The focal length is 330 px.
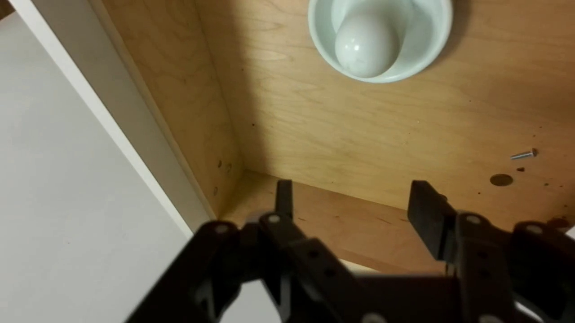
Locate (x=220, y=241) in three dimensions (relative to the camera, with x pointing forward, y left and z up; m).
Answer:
(0.107, 0.022, -0.026)

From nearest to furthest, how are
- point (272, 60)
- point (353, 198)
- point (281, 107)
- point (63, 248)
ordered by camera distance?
point (272, 60) → point (281, 107) → point (353, 198) → point (63, 248)

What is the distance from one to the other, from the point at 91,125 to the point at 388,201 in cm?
57.2

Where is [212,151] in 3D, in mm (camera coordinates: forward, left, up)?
(382, 89, 13)

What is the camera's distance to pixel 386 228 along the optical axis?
16.05 inches

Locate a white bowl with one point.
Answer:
(426, 36)

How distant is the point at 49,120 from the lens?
66.5 cm

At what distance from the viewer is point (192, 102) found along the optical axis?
0.324 metres

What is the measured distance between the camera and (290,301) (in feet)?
0.338

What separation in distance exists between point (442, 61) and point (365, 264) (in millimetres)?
240

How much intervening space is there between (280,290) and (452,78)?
0.226 metres

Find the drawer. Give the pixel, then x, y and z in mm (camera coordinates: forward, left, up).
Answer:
[359, 131], at (338, -72, 32)

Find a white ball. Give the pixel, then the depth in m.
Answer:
(367,47), 0.198 m

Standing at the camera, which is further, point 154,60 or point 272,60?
point 272,60

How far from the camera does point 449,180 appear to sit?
0.346m

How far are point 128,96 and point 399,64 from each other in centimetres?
20.7

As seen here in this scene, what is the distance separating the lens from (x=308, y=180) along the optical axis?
44.2 cm

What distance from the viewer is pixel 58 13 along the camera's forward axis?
0.638 feet

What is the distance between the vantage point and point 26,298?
19.21 inches

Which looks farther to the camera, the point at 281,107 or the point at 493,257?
the point at 281,107
